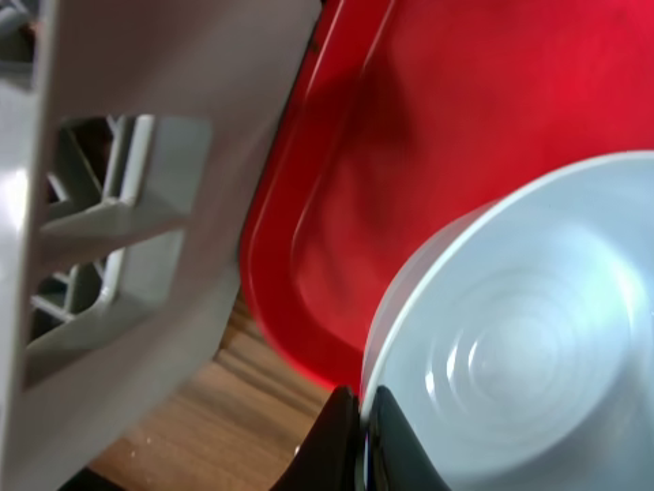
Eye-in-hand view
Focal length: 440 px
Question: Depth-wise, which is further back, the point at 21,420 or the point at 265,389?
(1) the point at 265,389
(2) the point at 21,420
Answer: 1

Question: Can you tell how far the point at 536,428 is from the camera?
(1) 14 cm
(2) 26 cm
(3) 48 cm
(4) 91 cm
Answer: 1

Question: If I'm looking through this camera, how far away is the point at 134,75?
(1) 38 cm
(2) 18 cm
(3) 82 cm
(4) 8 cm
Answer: 4

